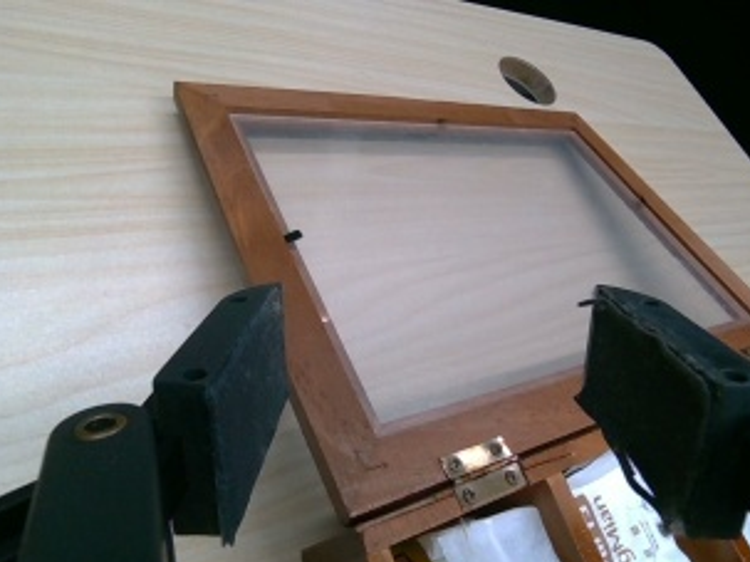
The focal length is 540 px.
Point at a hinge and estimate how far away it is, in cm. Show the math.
Position in the image: (483, 466)
Edges: (473, 447), (495, 499)
Apparent span = sqrt((495 - 473)^2 + (499 - 447)^2) = 56 px
Real span: about 1.5 cm
Depth = focal length * real span / apparent span = 540 * 1.5 / 56 = 14.5 cm
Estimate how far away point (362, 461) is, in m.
0.143
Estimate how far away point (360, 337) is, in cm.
21.7
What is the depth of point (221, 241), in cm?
21.5
